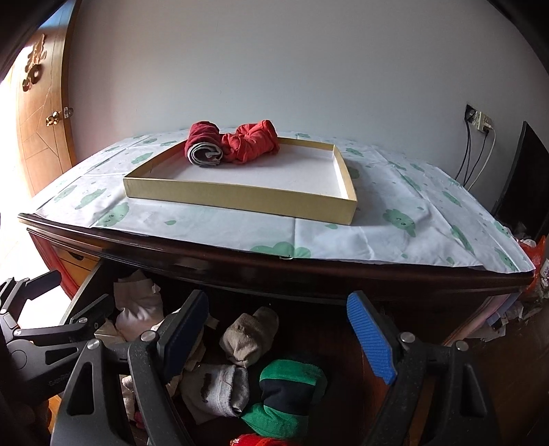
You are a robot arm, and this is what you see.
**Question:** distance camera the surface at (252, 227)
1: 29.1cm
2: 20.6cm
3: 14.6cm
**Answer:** 2

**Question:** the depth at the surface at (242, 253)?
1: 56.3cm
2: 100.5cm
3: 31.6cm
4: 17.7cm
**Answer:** 4

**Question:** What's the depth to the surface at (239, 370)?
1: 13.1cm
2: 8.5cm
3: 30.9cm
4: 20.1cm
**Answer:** 4

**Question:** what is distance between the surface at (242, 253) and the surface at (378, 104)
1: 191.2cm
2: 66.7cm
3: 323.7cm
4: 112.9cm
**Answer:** 2

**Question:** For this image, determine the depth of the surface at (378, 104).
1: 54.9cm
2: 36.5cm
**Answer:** 1

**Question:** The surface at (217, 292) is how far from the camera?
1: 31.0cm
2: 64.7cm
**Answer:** 1

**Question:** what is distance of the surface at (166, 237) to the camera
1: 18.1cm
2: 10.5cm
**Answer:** 1

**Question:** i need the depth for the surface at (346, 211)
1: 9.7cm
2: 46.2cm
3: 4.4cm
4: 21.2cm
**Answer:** 4

